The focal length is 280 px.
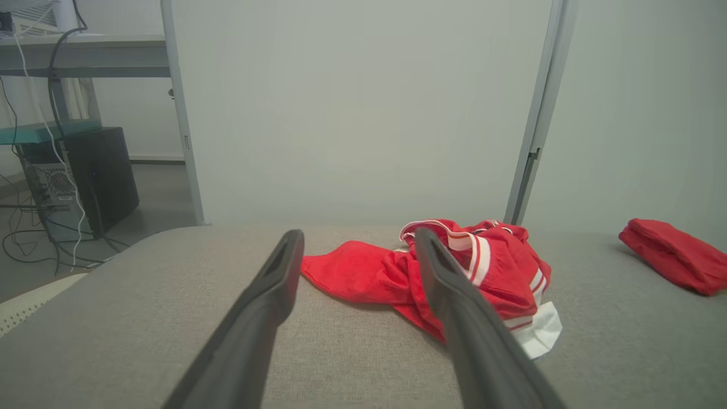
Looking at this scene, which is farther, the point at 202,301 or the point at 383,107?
the point at 383,107

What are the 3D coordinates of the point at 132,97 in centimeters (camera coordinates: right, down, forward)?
(-200.7, -104.3, 238.6)

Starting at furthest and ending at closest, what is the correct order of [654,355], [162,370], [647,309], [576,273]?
[576,273] > [647,309] > [654,355] > [162,370]

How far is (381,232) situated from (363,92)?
1.352ft

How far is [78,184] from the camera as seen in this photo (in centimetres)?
111.2

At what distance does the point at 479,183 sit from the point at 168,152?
2.816m

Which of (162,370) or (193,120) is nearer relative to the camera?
(162,370)

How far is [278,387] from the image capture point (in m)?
0.237

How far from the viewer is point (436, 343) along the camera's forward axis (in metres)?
0.280

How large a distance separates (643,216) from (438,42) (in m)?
0.882

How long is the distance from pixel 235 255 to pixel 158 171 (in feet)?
8.395

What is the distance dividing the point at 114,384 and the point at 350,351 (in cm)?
20.7

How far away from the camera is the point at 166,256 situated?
1.416 feet

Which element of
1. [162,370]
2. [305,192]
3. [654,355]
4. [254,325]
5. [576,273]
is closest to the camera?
[254,325]

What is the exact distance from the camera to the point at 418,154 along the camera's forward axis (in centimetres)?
79.5

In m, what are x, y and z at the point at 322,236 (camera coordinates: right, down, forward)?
(-0.068, 0.036, 0.503)

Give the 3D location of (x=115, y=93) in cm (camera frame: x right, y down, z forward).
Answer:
(-215.1, -108.1, 236.5)

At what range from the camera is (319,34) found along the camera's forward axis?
67.6cm

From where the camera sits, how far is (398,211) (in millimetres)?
860

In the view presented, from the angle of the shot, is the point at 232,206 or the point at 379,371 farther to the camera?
the point at 232,206

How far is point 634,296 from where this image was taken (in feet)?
1.163

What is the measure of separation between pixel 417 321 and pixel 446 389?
70 mm

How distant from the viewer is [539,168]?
82.2 cm
